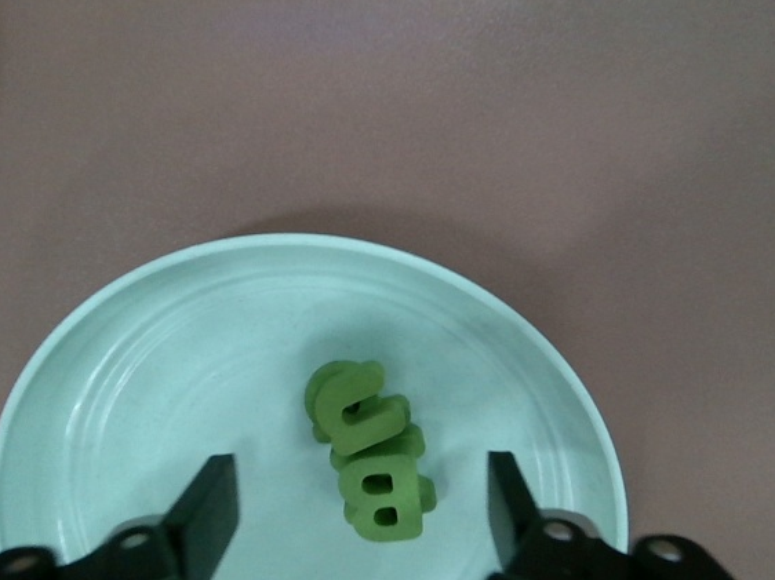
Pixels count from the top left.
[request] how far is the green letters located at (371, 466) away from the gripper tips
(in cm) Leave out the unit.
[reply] 0.3
